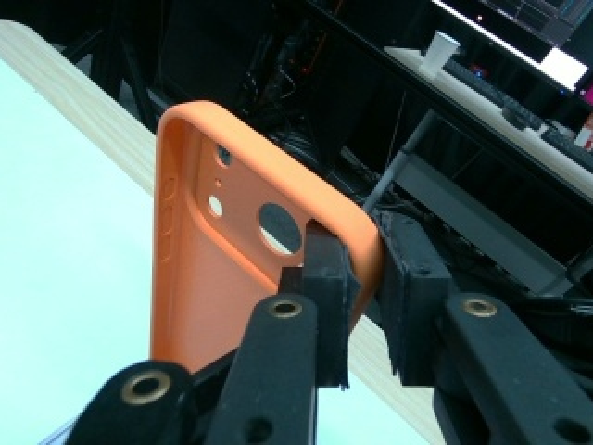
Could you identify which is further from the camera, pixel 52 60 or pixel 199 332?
pixel 52 60

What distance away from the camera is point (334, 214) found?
93 millimetres

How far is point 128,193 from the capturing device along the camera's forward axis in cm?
40.4

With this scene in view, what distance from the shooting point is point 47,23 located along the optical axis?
54.22 inches

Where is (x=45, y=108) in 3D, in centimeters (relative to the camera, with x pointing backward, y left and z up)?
(-44.8, 26.7, 12.2)

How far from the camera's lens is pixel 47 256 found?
32.1 cm

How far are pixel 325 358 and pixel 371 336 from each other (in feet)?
1.16

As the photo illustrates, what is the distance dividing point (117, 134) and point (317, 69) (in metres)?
1.61

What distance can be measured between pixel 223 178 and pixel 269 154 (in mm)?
26

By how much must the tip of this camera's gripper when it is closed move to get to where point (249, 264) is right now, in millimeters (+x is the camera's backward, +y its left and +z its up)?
(-25, 33, -8)

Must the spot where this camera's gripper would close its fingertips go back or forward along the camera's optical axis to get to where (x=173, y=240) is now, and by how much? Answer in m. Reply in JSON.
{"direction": "forward", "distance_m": 0.051}

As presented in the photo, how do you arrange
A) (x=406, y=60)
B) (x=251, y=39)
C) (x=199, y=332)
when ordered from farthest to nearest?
(x=251, y=39)
(x=406, y=60)
(x=199, y=332)

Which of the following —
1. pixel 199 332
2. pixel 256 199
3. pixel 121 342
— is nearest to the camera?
pixel 256 199

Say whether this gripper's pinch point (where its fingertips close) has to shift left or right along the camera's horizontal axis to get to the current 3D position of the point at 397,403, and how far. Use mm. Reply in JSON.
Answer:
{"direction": "right", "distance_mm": 75}

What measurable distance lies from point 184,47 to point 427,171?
40.39 inches

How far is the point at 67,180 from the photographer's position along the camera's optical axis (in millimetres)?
385

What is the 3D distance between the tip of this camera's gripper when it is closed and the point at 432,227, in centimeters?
195.7

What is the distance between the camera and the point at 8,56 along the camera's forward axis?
0.52 meters

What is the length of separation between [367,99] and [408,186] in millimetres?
383

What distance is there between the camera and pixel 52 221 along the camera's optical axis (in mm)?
347

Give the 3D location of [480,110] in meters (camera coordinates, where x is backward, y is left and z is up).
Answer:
(-1.004, -0.477, 0.289)

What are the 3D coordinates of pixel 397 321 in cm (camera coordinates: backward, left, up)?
(-7.7, -2.0, -1.9)

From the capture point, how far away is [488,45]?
1.28 metres

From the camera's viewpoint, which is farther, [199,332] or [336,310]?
[199,332]

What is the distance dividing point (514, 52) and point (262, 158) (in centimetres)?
143.4

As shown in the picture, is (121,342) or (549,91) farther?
(549,91)

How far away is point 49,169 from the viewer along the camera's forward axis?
0.39m
